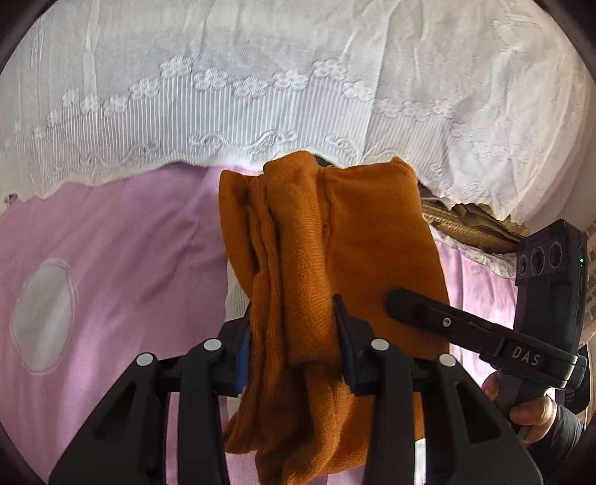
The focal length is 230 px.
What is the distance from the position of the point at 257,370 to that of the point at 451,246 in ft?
1.498

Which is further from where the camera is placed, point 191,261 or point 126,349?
point 191,261

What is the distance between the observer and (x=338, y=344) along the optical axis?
0.308 ft

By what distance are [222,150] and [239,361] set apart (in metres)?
0.335

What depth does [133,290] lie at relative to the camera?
212 millimetres

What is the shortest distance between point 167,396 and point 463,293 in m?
0.472

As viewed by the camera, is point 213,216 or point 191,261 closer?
point 191,261

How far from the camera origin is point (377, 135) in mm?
363

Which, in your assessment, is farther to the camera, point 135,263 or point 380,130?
point 380,130

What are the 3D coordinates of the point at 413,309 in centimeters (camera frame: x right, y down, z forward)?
(7.1, 3.8, 12.0)

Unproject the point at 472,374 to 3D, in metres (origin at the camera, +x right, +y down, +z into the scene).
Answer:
(0.320, 0.232, 0.270)

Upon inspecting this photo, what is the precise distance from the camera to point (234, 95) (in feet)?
0.927

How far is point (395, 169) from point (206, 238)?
23.2 centimetres

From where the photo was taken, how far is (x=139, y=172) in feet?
0.944

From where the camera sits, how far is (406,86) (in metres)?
0.281

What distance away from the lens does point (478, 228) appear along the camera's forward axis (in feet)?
1.625

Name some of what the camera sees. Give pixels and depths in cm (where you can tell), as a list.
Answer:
- white lace cover (231, 86)
- pink bedsheet (123, 269): 21.5 cm
- orange knit garment (335, 238): 14.7 cm

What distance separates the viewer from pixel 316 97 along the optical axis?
30.5 cm
